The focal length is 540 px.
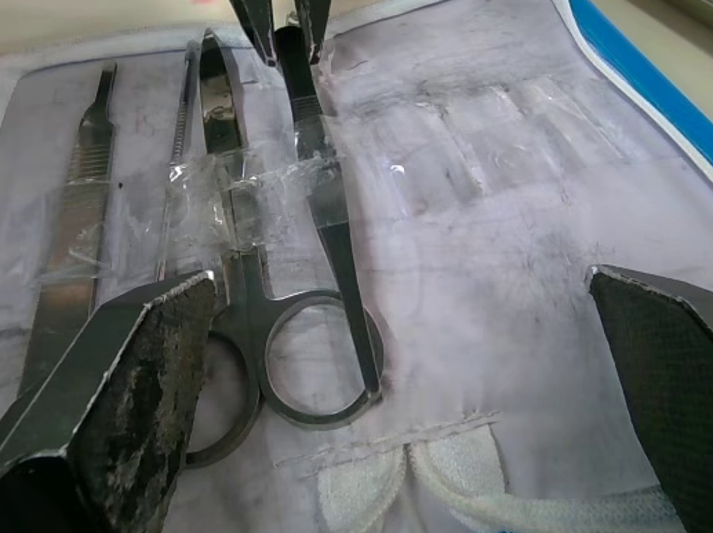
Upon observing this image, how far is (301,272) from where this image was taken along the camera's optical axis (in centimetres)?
11.1

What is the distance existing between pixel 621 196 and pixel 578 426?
5.3 centimetres

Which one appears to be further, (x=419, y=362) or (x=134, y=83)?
(x=134, y=83)

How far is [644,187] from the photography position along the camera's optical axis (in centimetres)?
11.7

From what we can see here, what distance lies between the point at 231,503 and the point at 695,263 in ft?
0.313

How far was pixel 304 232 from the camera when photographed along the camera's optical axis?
11.5 cm

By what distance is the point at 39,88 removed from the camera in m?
0.148

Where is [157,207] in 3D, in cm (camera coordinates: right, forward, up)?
(-4.4, 11.9, 1.3)

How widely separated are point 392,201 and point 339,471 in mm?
57

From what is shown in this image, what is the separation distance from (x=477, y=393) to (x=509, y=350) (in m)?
0.010

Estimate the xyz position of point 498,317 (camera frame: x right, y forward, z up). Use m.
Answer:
(0.026, 0.100, -0.009)

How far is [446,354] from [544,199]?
4.3 cm

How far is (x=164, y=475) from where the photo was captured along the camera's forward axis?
0.076 metres

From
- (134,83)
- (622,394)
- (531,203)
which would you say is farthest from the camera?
(134,83)

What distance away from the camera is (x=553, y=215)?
11.3 cm

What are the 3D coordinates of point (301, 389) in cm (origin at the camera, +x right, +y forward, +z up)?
(-1.0, 9.7, -2.2)

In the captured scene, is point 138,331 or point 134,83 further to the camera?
point 134,83

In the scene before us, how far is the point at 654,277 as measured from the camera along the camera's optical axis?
0.288 feet

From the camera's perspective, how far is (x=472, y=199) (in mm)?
116

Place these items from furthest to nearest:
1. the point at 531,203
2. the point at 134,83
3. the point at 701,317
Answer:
the point at 134,83, the point at 531,203, the point at 701,317

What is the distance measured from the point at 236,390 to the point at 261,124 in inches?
2.78

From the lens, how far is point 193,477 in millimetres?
86

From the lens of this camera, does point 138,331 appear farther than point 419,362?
No
